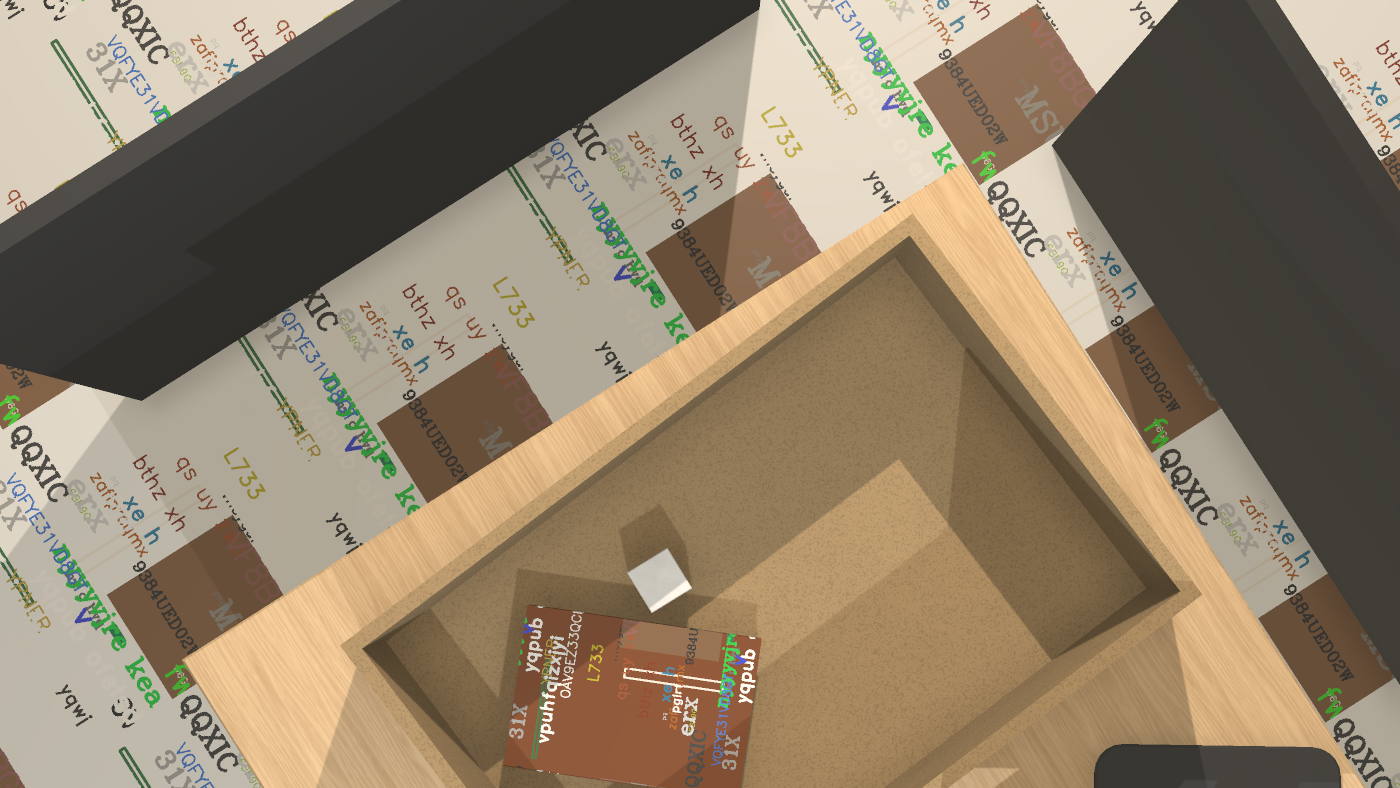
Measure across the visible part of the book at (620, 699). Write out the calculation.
Real size ≈ 21.0 cm
Opposite edges: (515, 684), (749, 719)
Size in the image = √((749 − 515)² + (719 − 684)²) = 237 px
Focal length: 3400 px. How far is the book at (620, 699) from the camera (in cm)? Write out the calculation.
Depth = focal length × real size ÷ size in the image = 3400 × 21.0 ÷ 237 = 301.3 cm
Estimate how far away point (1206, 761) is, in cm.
304.4
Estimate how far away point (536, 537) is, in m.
3.060
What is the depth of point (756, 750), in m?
3.051
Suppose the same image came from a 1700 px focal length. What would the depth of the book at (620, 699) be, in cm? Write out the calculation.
Depth = focal length × real size ÷ size in the image = 1700 × 21.0 ÷ 237 = 150.6 cm
